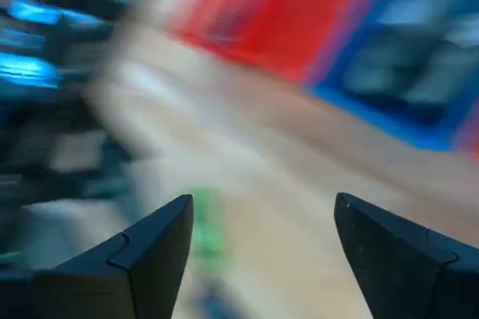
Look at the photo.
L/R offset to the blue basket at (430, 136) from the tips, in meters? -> Right by 0.115 m.
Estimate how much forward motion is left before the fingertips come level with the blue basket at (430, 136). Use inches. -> 3.6 in.
